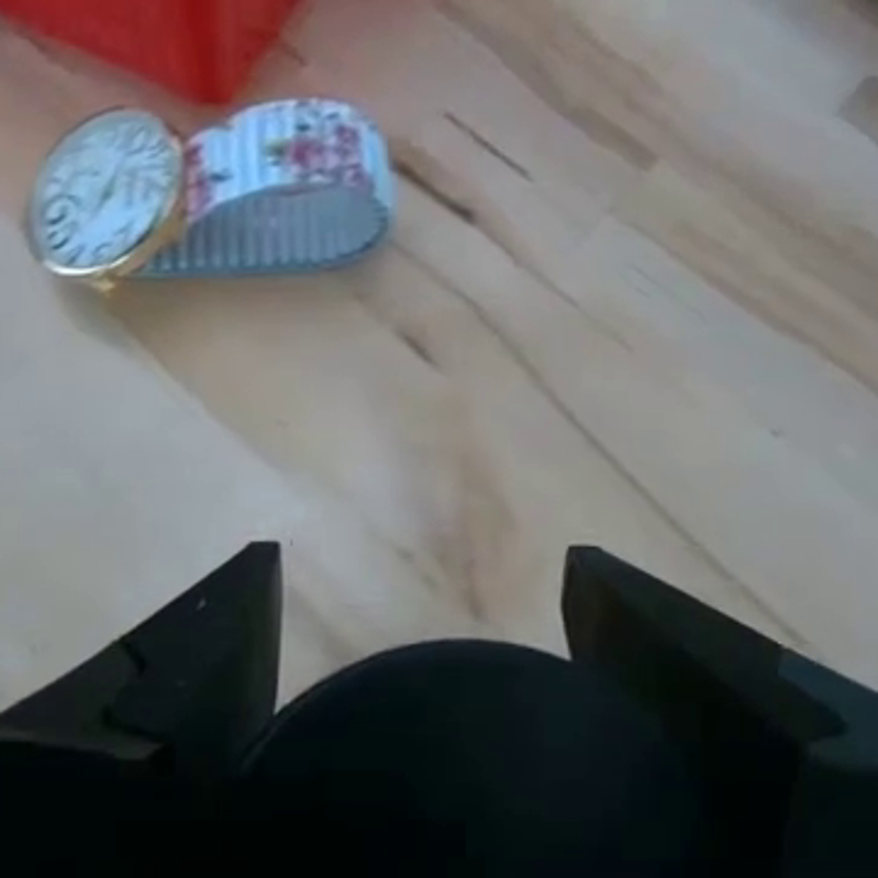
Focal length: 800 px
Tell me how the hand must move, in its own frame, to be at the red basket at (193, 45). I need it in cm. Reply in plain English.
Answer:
To get to the red basket at (193, 45): 4.6 centimetres to the left, 7.7 centimetres up and 10.5 centimetres forward.
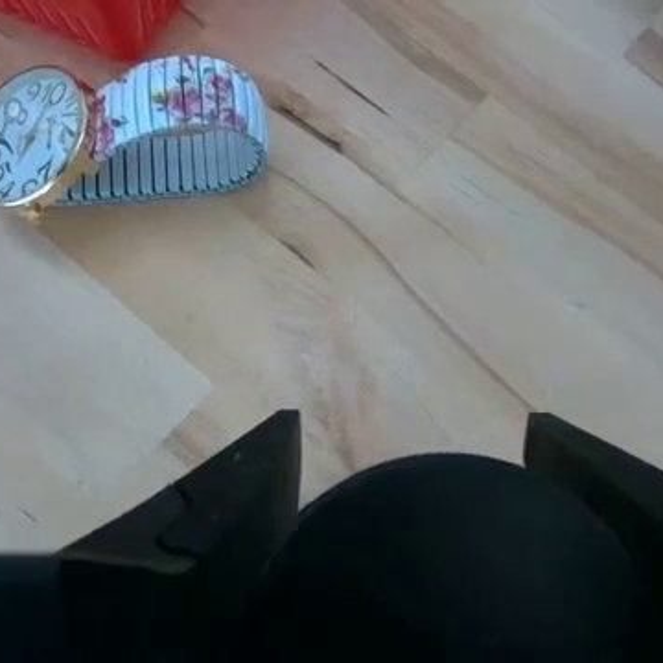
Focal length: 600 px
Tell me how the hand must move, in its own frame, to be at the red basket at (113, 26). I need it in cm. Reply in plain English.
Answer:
To get to the red basket at (113, 26): 8.2 centimetres to the left, 7.8 centimetres up and 9.8 centimetres forward.
